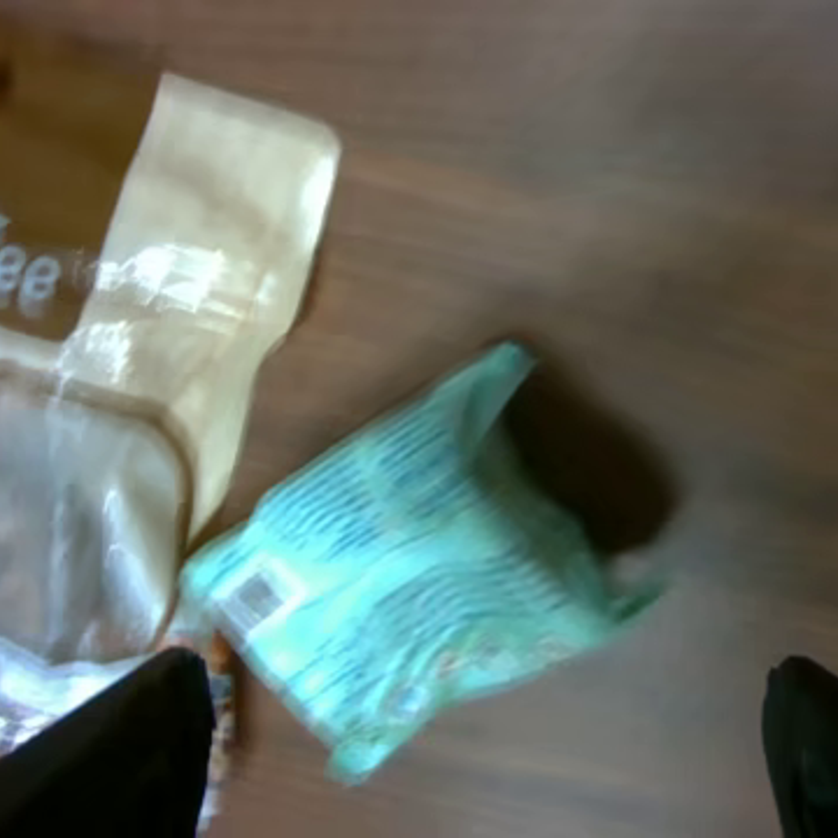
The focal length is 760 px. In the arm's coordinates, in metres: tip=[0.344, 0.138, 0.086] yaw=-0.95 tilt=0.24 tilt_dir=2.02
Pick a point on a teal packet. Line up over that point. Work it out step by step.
Teal packet: at (420, 592)
Where the gripper would land: (599, 419)
Offset right in the image ≈ -0.036 m
Offset up in the image ≈ -0.036 m
Image right, in the arm's axes = (cos(yaw), sin(yaw)) = (cos(-0.95), sin(-0.95)) = (0.582, -0.813)
Image up, in the arm's axes = (-sin(yaw), cos(yaw)) = (0.813, 0.582)
Move = offset right × image right + offset up × image up = -0.036 × (0.582, -0.813) + (-0.036) × (0.813, 0.582) = (-0.050, 0.008) m
New position = tip + move = (0.344, 0.138) + (-0.050, 0.008) = (0.294, 0.146) m
Length of the move = √((-0.050)² + 0.008²) = 0.051 m
Already lined up (within 0.02 m)? 0.051 ≥ 0.02, so no
